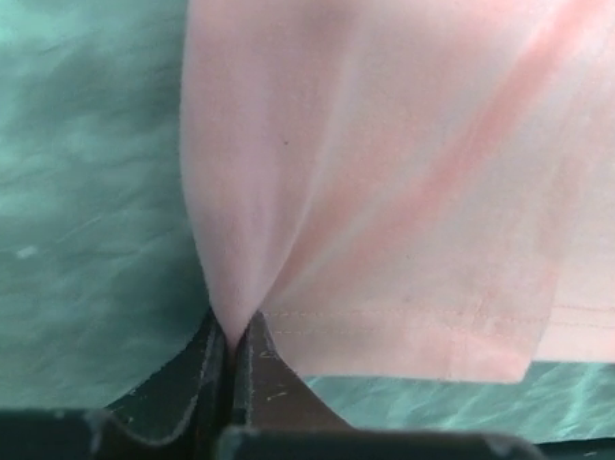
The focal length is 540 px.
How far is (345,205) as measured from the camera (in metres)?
0.14

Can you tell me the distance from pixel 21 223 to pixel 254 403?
0.07 meters

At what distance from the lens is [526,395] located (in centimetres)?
22.2

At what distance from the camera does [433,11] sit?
5.21 inches

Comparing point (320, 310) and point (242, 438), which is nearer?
point (242, 438)

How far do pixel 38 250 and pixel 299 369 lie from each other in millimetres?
84

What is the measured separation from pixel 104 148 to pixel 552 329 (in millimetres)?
169

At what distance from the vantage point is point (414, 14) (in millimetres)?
131

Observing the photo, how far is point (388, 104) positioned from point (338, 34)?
0.073ft

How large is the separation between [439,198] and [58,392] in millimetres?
120

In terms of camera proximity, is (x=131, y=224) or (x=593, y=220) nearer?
(x=131, y=224)

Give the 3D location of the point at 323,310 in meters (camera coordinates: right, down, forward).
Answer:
(0.004, 0.024, 0.160)

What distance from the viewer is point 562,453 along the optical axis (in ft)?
0.83

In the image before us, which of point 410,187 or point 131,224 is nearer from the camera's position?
point 131,224

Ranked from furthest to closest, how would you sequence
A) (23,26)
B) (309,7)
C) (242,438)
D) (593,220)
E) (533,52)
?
(593,220), (533,52), (309,7), (23,26), (242,438)

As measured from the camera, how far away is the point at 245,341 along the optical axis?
0.375 feet

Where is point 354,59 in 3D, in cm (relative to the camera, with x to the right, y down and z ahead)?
(1.1, -4.0, 13.1)

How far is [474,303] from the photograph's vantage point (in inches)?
7.07

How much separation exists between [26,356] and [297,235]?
7.9cm

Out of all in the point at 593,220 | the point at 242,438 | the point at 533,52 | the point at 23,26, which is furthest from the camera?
the point at 593,220

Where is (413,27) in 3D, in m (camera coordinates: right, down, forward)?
(0.025, -0.048, 0.132)

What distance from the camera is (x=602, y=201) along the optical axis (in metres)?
0.18

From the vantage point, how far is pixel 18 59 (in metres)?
0.10
